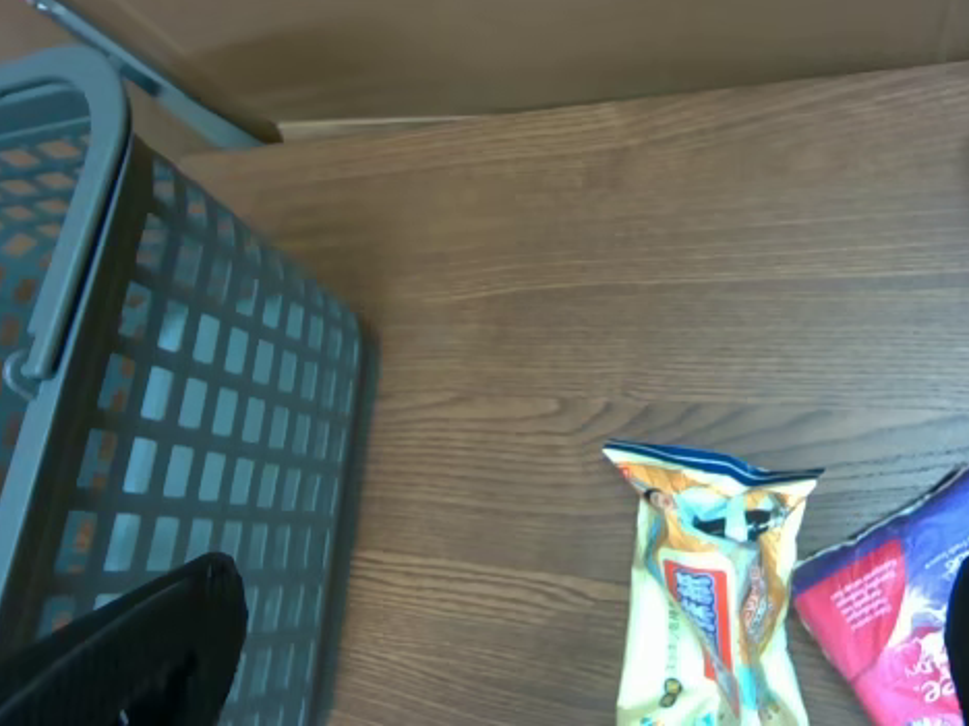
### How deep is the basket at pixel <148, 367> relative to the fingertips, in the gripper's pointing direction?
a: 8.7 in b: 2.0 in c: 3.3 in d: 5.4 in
a

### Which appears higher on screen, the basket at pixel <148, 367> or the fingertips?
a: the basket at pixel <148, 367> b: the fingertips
a

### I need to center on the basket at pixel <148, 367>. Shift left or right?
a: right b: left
b

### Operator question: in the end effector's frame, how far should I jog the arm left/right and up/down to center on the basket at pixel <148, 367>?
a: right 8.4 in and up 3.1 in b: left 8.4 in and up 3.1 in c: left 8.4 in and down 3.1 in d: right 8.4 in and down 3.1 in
c

